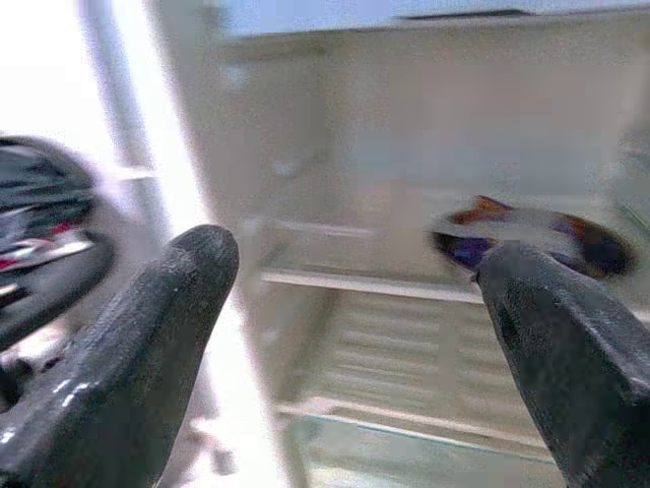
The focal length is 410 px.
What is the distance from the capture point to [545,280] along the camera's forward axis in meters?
0.08

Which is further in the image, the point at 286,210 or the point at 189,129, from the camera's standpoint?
the point at 286,210

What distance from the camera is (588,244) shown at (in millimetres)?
307

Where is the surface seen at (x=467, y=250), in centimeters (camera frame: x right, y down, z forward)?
(10.9, 0.8, 31.0)

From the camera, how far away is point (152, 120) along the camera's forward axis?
0.854 feet

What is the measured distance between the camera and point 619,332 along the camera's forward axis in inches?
2.46

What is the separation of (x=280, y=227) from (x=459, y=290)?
0.510 feet

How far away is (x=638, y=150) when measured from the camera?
43.3 centimetres

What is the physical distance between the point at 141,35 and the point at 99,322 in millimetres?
238

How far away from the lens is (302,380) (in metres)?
0.46

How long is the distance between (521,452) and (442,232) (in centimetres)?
20.8

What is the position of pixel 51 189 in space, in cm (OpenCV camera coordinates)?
(-55.3, -10.2, 83.1)

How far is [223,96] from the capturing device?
0.32m

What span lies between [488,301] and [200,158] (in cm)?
25.3

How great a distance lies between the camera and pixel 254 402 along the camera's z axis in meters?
0.41

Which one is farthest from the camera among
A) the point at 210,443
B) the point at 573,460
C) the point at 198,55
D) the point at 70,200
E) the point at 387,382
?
the point at 70,200

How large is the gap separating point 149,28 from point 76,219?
732 millimetres

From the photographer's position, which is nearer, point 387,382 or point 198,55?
point 198,55

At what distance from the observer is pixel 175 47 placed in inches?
10.57

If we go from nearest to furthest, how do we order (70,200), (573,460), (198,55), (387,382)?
(573,460)
(198,55)
(387,382)
(70,200)

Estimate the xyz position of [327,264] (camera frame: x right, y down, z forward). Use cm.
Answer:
(0.3, 2.1, 35.2)

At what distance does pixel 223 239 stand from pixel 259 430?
1.271ft

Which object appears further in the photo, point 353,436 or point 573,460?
point 353,436
